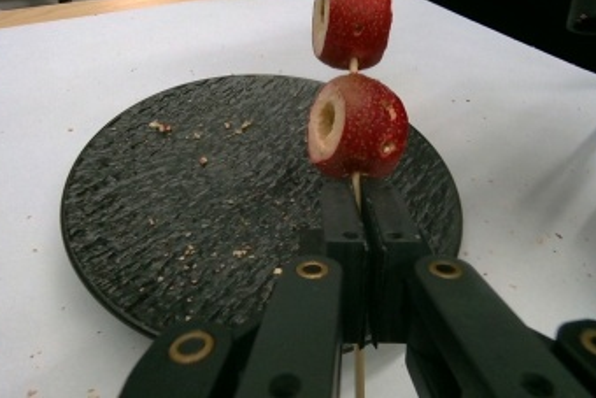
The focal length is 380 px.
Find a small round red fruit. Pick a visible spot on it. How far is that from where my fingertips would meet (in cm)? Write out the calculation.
Where the fingertips would meet: pixel (350, 213), depth ~ 11.4 cm
Small round red fruit: pixel (356, 125), depth ~ 9.6 cm
Forward = object depth - fingertip depth = 9.6 - 11.4 = -1.8 cm
Right of the fingertips ~ 0.0 cm
Down from the fingertips ~ -2.3 cm
Distance = sqrt(forward**2 + right**2 + down**2) = sqrt((-1.8)**2 + 0.0**2 + (-2.3)**2) = 2.9 cm
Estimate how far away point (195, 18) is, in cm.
39.5
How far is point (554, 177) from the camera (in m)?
0.277
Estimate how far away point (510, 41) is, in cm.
45.9
